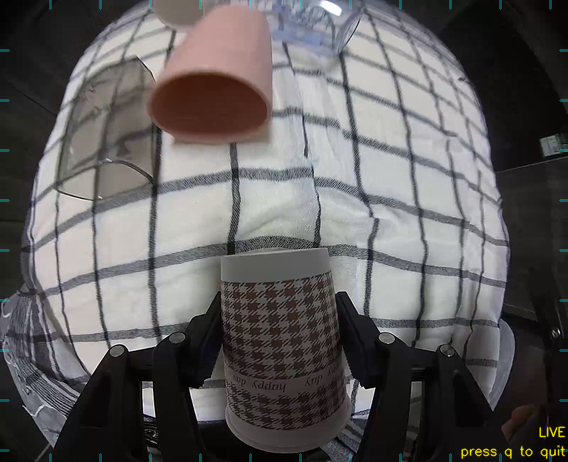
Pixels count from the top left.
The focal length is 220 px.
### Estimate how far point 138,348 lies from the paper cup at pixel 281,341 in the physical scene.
137 millimeters

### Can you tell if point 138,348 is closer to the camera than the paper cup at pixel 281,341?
no

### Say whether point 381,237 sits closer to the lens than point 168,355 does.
no

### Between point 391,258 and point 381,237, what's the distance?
19 millimeters

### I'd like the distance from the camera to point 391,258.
157 millimeters

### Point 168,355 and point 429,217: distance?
208 millimeters

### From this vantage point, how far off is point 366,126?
156 millimeters

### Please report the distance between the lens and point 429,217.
161 millimeters

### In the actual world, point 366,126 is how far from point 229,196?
126 millimeters

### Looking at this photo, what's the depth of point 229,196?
142 millimeters

